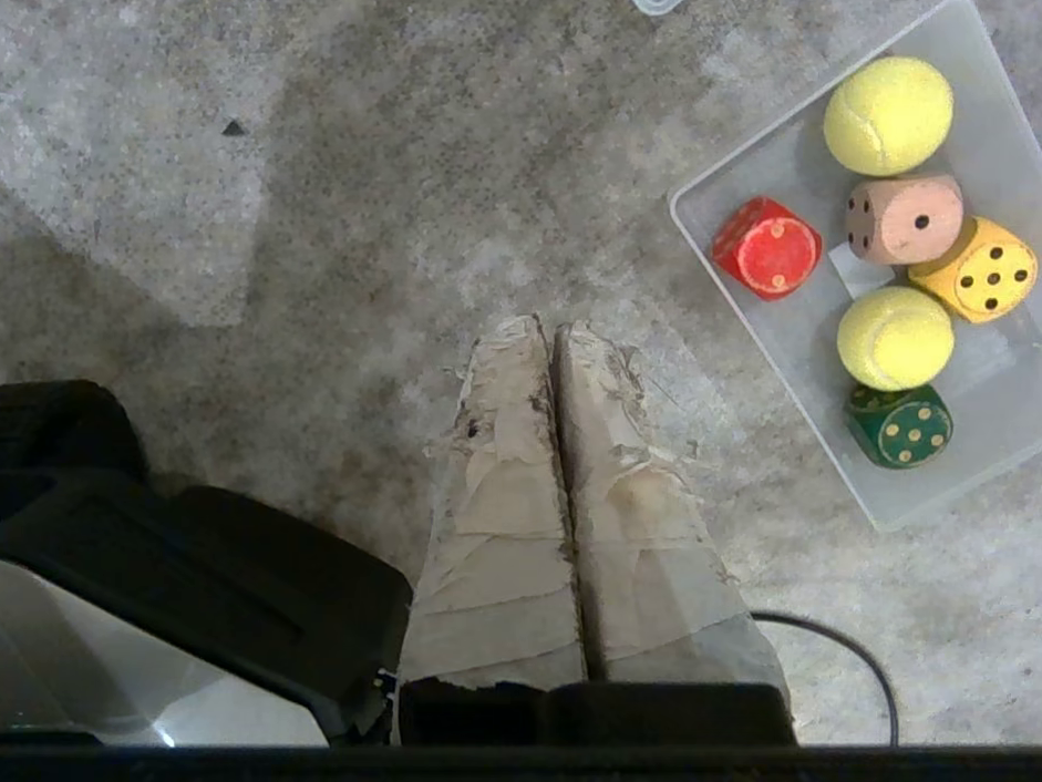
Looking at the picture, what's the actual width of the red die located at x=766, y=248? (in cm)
5.9 cm
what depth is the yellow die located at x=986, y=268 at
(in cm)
42.0 cm
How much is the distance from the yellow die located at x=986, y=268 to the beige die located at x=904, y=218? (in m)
0.061 m
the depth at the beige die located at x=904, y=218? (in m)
0.411 m
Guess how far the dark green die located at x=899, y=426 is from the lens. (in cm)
45.9 cm
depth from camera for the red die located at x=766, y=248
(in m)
0.419 m
